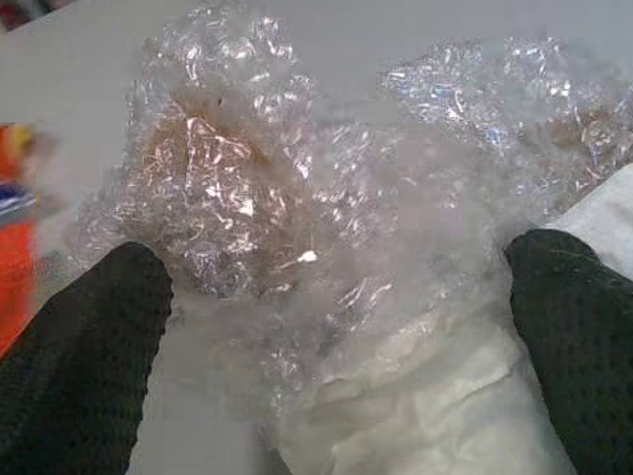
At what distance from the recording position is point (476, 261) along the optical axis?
100 millimetres

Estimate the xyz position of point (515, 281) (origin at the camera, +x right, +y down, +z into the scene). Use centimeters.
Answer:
(3.4, 0.8, 9.6)

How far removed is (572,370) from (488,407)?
1.7 cm

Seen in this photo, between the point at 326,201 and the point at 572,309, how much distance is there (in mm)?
44

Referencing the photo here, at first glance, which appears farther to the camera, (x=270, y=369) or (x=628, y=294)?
(x=270, y=369)

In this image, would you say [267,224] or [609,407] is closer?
[609,407]

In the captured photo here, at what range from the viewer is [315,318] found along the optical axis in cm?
9.9

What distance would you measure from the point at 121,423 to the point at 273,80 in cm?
7.1

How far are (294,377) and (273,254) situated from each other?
0.075 feet

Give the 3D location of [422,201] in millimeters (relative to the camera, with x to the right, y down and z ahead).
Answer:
(20, -7, 102)

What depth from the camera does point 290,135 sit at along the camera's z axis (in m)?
0.10

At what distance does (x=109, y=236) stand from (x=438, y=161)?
2.62 inches

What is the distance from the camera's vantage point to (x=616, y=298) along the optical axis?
7.2 cm

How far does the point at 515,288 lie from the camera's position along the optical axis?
9.5cm

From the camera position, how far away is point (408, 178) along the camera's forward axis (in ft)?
0.34

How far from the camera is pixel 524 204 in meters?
0.11

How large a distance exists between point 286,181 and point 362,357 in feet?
0.11

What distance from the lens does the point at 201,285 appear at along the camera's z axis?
10.2cm

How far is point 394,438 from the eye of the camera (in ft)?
0.31

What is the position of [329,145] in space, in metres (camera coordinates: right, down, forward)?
(0.002, -0.017, 0.102)
